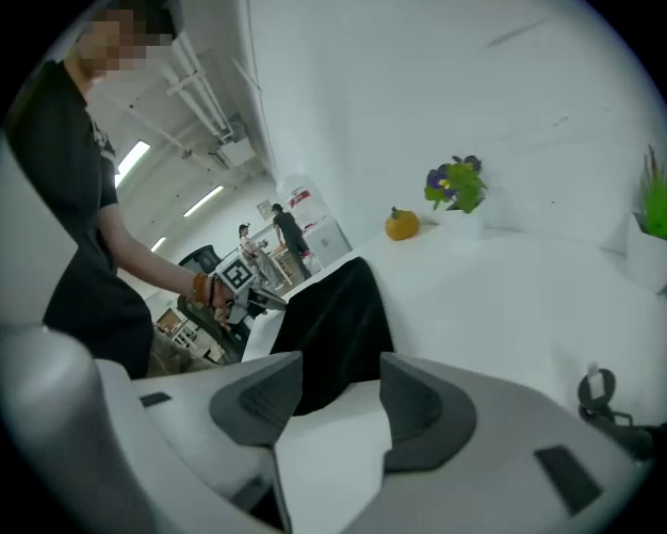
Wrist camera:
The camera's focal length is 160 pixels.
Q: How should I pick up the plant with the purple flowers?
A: Hold it gently by its white pot and keep it upright, so the petals and leaves aren't crushed.
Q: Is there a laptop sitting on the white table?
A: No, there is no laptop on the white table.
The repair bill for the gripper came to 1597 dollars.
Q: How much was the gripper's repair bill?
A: The gripper's repair bill was 1597 dollars.
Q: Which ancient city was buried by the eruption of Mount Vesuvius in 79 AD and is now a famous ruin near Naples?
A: Pompeii was buried by the eruption of Mount Vesuvius in 79 AD.
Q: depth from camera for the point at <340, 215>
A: 113.9 centimeters
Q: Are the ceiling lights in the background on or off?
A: The ceiling lights are on.
